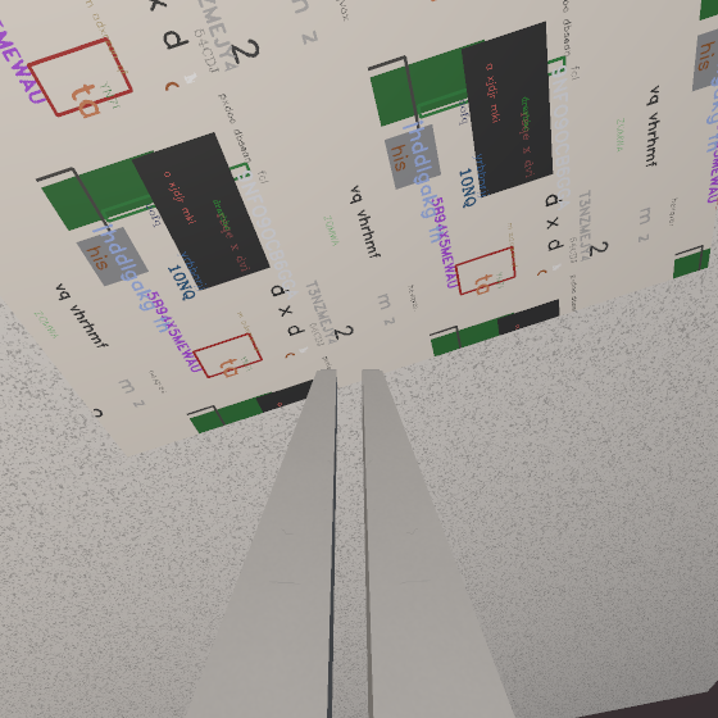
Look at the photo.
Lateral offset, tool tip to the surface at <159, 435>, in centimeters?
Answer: 9.3 cm to the left.
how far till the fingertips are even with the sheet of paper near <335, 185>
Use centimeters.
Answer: About 11.3 cm along the axis.
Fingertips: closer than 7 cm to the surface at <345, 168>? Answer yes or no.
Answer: No
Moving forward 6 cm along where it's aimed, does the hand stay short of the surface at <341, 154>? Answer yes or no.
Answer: Yes
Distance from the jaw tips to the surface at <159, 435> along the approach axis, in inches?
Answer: Approximately 3.6 in.
